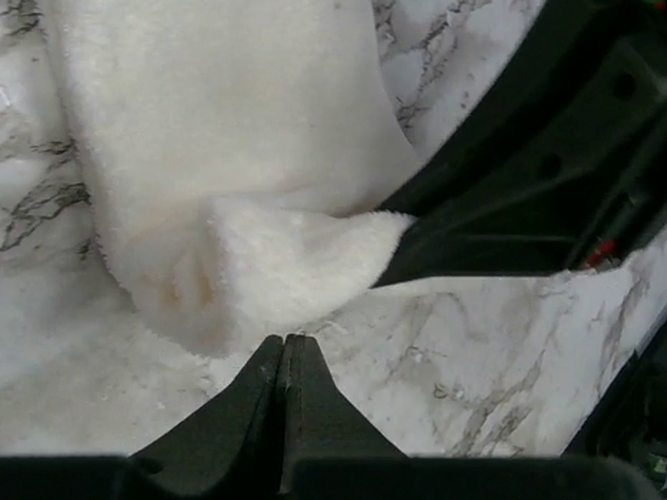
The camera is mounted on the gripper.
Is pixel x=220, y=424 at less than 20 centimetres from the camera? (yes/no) Yes.
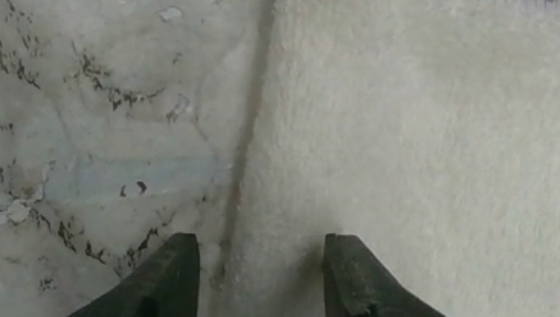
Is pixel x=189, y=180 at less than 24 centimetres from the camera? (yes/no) Yes.
